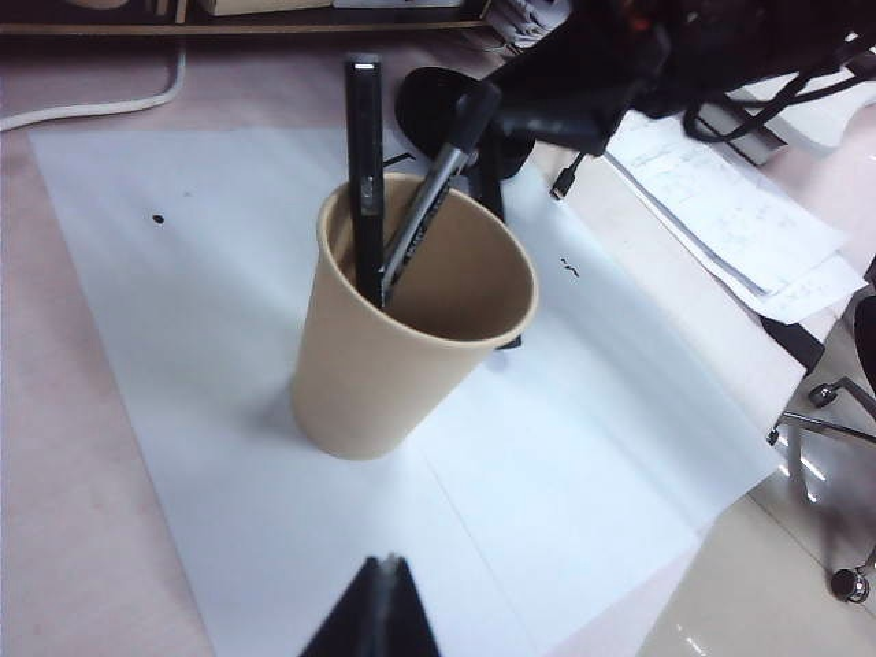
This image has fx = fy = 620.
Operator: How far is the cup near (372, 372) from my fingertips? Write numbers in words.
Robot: eleven centimetres
